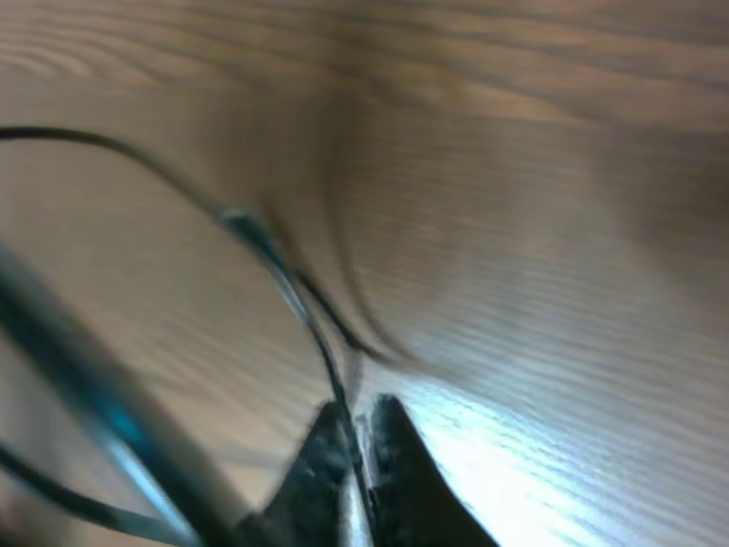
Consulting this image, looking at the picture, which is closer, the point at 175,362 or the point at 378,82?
the point at 378,82

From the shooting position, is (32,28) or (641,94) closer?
(641,94)

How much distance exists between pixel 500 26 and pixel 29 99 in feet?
1.296

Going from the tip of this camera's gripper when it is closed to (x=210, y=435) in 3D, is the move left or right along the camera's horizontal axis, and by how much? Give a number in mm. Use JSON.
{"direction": "left", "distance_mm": 87}

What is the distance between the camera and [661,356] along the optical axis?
0.179 metres

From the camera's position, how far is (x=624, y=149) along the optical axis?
0.187 meters

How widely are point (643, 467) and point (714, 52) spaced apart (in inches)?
5.87

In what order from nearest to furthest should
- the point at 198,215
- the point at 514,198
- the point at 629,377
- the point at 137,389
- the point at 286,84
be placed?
1. the point at 629,377
2. the point at 514,198
3. the point at 286,84
4. the point at 198,215
5. the point at 137,389

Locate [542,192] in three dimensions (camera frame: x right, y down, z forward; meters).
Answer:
(0.072, -0.033, 0.201)

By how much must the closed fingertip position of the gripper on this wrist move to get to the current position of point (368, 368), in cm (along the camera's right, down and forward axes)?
(0.5, 1.1, 14.1)

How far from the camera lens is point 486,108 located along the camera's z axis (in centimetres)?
21.3

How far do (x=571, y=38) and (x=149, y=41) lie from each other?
10.70 inches

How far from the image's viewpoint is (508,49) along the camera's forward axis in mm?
210

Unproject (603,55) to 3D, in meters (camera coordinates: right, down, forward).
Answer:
(0.093, -0.084, 0.192)

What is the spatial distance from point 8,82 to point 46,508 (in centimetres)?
36.3

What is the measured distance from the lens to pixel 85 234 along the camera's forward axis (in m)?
0.355

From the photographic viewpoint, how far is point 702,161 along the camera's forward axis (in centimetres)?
17.5

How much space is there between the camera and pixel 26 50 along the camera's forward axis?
0.412m

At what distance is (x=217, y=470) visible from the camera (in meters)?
0.281

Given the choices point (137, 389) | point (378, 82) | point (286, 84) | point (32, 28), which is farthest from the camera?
point (32, 28)

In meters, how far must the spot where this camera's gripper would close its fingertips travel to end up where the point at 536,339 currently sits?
0.127

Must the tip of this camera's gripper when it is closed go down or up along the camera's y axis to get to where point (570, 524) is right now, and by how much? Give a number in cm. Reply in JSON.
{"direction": "down", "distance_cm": 6.2}

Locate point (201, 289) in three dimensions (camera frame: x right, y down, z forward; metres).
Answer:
(-0.098, 0.010, 0.293)

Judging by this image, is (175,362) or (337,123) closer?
(337,123)

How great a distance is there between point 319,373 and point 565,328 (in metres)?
0.119

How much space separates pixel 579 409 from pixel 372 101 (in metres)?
0.165

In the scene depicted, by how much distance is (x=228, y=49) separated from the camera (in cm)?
29.1
